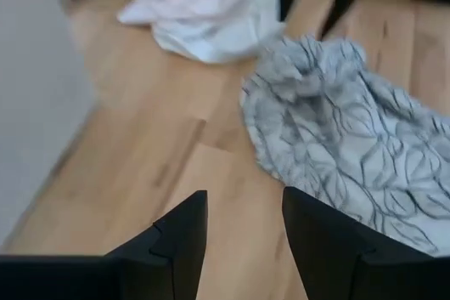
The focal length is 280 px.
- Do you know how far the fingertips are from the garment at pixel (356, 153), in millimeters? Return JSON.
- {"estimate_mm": 184}
